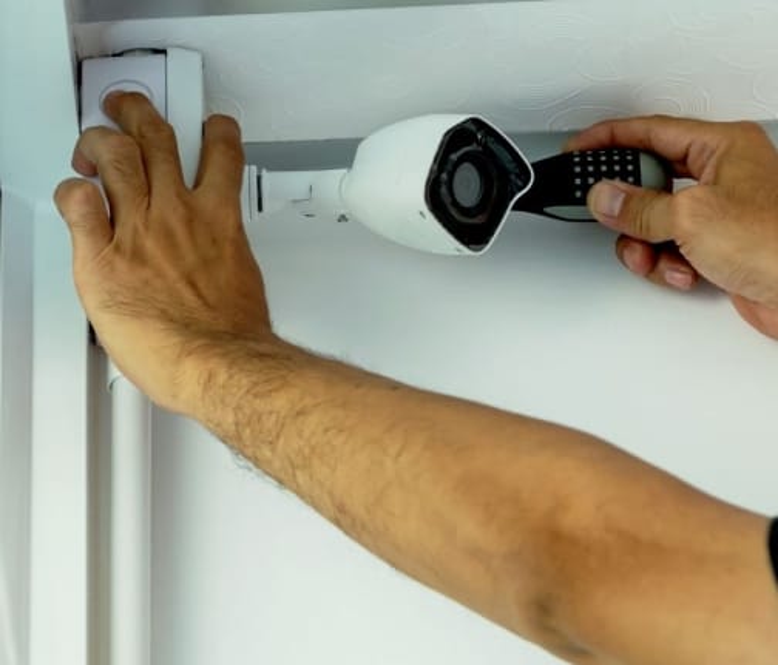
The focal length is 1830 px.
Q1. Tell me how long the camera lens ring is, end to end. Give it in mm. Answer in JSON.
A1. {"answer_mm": 41}

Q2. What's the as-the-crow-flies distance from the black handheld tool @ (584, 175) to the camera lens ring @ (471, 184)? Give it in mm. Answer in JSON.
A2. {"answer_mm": 96}

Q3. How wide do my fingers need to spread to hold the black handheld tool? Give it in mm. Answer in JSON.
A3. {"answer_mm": 40}

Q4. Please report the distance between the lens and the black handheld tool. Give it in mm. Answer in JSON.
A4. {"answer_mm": 1072}

